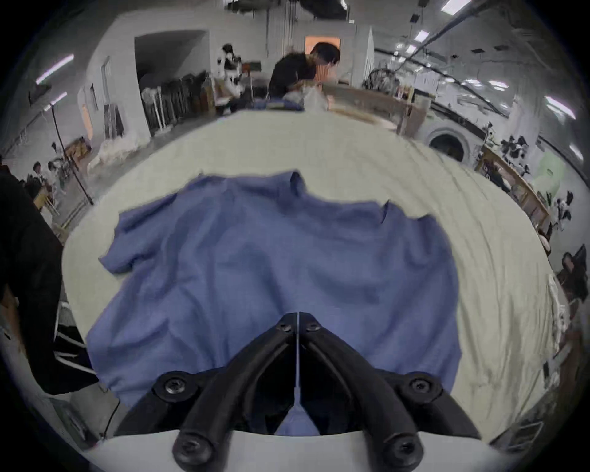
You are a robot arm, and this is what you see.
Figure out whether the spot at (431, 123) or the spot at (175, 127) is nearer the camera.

The spot at (431, 123) is closer.

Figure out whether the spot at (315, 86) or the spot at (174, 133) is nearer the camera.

The spot at (315, 86) is closer.

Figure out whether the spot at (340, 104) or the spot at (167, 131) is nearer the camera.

The spot at (340, 104) is closer.

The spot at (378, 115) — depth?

Roughly 1.29 meters from the viewpoint.

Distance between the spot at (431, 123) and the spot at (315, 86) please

Approximately 0.97 meters.

